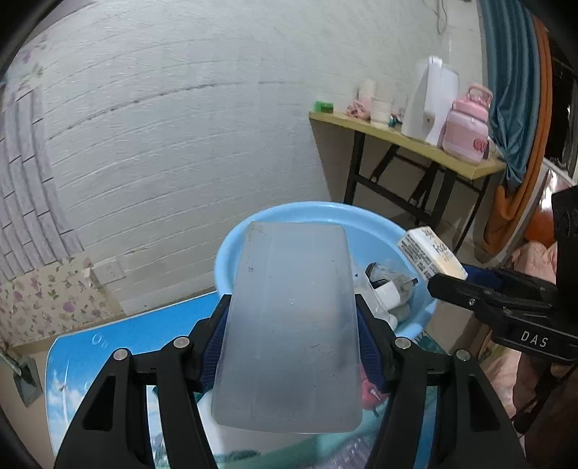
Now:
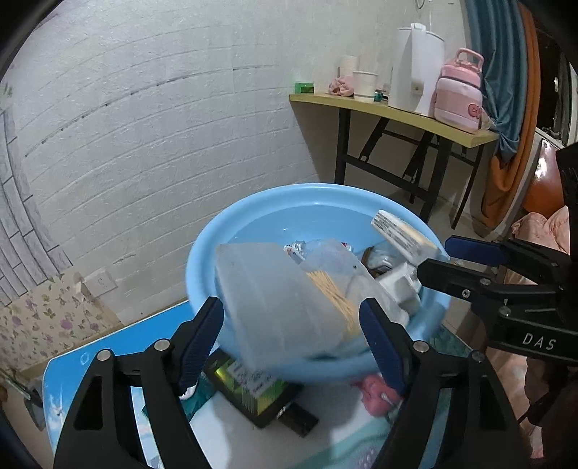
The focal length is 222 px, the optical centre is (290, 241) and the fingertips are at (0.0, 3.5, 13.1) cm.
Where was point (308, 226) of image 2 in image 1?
[321, 240]
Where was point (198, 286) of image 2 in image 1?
[228, 280]
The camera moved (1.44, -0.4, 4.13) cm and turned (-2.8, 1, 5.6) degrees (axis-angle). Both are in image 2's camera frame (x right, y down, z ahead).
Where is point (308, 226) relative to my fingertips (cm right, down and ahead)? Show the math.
Same point in image 1: (321, 240)
Lens distortion: small
Corrected for the turn = (321, 240) rotated by (2.8, -1, -5.6) degrees = (316, 226)
Shift in x = 316 - 308 = 8 px, too small to triangulate
Depth by eye ≈ 30.6 cm
Right of the camera = (x - centre x) · depth / focal length = (308 - 290) · 30.6 / 222 = 2.5 cm
Down from the camera = (y - centre y) · depth / focal length = (226 - 241) · 30.6 / 222 = -2.1 cm
Offset = (right, down, depth) - fingertips = (2.5, -2.1, 30.6) - (0.0, 3.5, 13.1) = (2.5, -5.6, 17.5) cm
Between the fingers? no
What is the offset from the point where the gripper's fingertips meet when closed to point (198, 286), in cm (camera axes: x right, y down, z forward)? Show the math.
Same point in image 1: (228, 280)
Lens distortion: too large to triangulate
Depth by eye ≈ 16.8 cm
Right of the camera ≈ -7.5 cm
Down from the camera ≈ 3.7 cm
Offset = (right, down, depth) - fingertips = (-7.5, 3.7, 16.8) - (0.0, 3.5, 13.1) = (-7.5, 0.2, 3.7) cm
Between the fingers? no
